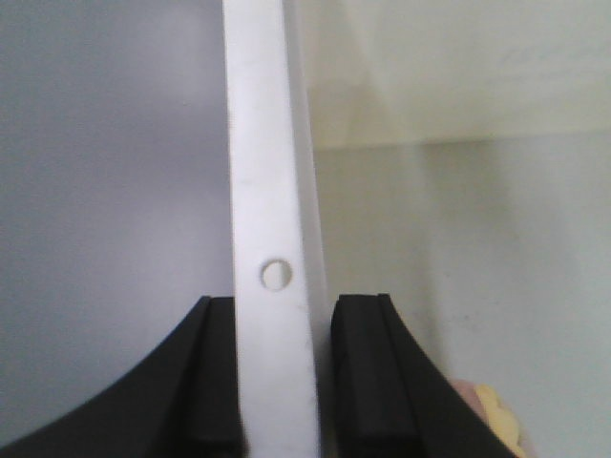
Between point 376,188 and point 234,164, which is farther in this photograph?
point 376,188

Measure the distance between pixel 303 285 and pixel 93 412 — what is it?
45 millimetres

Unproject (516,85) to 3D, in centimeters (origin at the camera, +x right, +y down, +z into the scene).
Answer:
(13.6, -7.5, 29.1)

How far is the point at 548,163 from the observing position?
0.34m

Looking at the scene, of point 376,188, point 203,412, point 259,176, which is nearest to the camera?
point 203,412

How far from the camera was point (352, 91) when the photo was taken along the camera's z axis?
28.3cm

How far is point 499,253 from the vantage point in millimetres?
316

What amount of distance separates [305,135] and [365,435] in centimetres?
7.6

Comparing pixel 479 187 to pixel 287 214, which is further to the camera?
pixel 479 187

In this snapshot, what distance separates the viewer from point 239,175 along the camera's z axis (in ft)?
0.37

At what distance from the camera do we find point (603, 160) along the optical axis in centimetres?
32.9

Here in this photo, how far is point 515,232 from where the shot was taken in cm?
32.2

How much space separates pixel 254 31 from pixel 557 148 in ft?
0.99

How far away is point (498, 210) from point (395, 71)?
13.1 centimetres

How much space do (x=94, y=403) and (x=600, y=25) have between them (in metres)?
0.29

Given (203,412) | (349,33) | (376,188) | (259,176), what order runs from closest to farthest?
(203,412)
(259,176)
(349,33)
(376,188)

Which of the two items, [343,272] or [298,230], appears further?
[343,272]

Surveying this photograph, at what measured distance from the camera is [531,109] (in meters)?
0.32

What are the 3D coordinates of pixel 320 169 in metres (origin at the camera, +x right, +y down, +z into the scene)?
(0.019, -0.029, 0.353)

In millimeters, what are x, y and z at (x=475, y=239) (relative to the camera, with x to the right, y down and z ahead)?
(122, 22, 319)

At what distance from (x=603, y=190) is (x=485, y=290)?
4.29 inches

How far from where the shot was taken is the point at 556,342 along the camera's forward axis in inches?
11.56

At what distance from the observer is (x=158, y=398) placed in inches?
2.91
